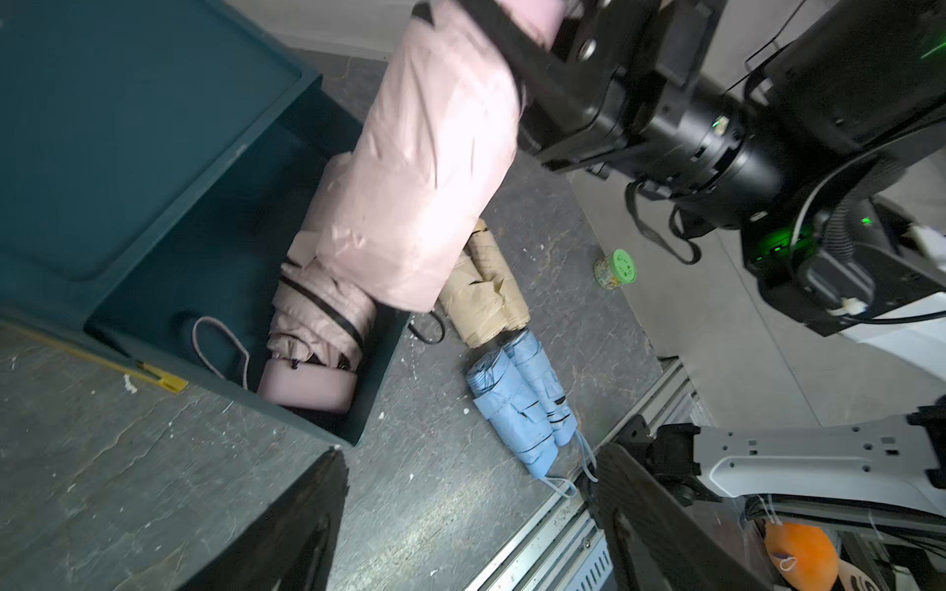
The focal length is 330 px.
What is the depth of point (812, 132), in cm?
15.4
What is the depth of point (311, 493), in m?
0.075
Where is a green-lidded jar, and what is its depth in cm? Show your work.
Position in the image: (616, 272)
Endpoints: (595, 276), (634, 262)
Size in the image = √((634 - 595)² + (276 - 262)²) = 41 px
Real size ≈ 8.3 cm
Distance = focal length · real size / size in the image = 330 · 8.3 / 41 = 66.8 cm
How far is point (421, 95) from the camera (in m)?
0.134
